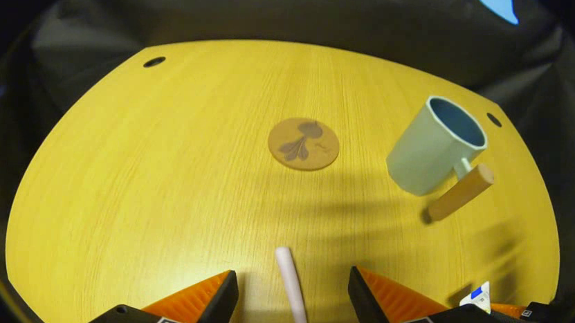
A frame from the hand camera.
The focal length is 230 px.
Range to the pale pink toothbrush at pixel (297,311)? Roughly is fine. Tell me briefly.
5 inches or so.
Please identify which of the yellow desktop at pixel (142,179) and the cup at pixel (436,145) is nearest the camera. Tell me briefly.
It looks like the cup is nearer.
Depth reading at the spot at (257,61)? Roughly is fine. Tell me briefly.
Somewhere near 16 inches.
